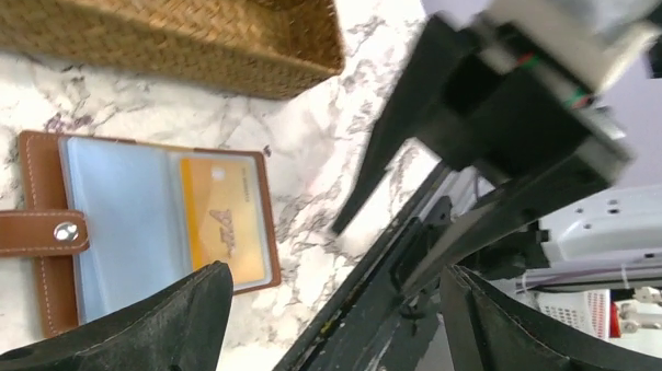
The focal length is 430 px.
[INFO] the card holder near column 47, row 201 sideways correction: left: 144 millimetres
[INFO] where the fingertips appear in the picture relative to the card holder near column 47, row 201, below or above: below
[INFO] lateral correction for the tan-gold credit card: left
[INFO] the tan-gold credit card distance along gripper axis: 105 millimetres
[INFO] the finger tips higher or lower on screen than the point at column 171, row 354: higher
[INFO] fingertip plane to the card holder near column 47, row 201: 60 millimetres
